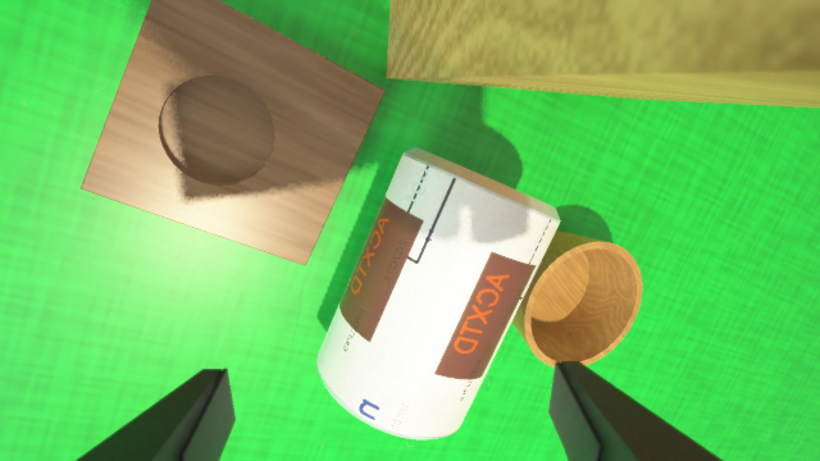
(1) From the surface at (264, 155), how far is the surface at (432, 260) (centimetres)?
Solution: 9.0 cm
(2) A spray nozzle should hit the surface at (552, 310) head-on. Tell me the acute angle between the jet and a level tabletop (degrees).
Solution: 90°
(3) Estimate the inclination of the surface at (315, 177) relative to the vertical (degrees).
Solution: 90°
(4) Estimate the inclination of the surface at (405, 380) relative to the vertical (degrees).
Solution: 68°
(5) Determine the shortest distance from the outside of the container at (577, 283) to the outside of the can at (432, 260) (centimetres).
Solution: 1.4 cm
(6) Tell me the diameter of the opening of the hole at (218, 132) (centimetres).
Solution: 4.4 cm
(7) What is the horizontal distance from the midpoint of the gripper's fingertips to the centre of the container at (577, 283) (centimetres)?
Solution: 14.0 cm
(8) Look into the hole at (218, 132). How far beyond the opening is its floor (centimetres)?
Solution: 0.6 cm
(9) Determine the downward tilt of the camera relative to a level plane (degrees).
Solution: 65°
